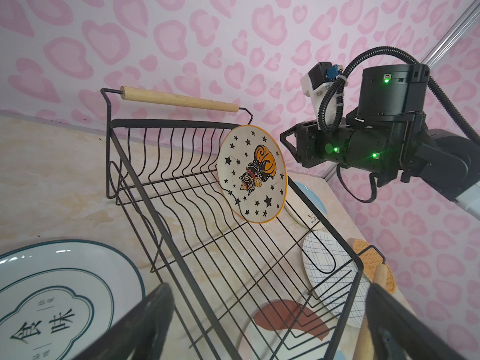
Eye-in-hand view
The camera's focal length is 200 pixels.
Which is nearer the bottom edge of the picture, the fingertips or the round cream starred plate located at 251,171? The fingertips are closer to the bottom edge than the round cream starred plate located at 251,171.
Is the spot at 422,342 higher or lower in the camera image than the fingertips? In the camera image, the spot at 422,342 appears lower than the fingertips.
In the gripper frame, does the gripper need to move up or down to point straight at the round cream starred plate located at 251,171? In the tool frame, pointing straight at the round cream starred plate located at 251,171 requires the gripper to move down.
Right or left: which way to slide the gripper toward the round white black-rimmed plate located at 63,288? Hmm, left.
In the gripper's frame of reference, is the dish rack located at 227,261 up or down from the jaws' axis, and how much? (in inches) The up/down offset of the dish rack located at 227,261 from the tool axis, in gripper coordinates, is 9.8 inches down.
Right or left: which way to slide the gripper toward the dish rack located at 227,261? Hmm, left.
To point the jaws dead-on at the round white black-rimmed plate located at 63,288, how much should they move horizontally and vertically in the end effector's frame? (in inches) To line the gripper up with the round white black-rimmed plate located at 63,288 in its own frame, it should move 10.9 inches to the left and 6.3 inches down.
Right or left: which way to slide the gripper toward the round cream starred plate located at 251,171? Hmm, left.
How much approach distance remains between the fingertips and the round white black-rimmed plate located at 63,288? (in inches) The round white black-rimmed plate located at 63,288: 5.0 inches.
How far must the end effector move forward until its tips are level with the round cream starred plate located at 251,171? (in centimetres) 38.2 centimetres along the approach axis.
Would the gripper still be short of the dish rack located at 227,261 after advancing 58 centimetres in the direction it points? no
